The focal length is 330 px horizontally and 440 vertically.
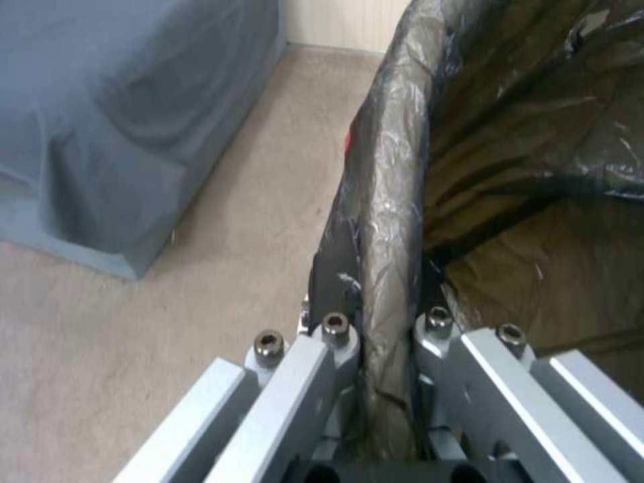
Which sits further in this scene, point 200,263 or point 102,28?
point 200,263

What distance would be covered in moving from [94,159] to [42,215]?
0.084 meters

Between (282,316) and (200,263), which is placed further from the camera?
(200,263)

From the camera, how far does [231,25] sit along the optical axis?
68.9 centimetres

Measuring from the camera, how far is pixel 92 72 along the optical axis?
0.438 meters

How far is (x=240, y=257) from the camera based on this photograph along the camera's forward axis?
2.140 feet

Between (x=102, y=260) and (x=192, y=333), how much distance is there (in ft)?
0.710

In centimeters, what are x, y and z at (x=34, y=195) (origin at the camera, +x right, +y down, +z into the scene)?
(-47.7, -6.2, 53.4)

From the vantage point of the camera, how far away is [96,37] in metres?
0.490

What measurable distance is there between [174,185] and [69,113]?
163 millimetres

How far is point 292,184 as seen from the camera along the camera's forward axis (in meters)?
0.751

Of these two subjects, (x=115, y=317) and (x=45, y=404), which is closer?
(x=45, y=404)

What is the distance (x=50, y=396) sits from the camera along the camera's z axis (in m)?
0.523

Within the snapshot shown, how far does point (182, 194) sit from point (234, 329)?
0.760ft

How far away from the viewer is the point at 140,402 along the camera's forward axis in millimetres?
512

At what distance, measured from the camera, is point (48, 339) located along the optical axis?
57.6 cm

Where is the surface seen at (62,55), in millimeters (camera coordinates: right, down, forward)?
(-370, -203, 459)

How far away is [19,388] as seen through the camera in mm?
532

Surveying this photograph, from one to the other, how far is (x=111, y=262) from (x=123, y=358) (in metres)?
0.143

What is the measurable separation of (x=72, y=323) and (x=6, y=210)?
0.206 meters

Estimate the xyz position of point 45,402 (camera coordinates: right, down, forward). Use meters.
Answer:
(-0.444, 0.187, 0.518)
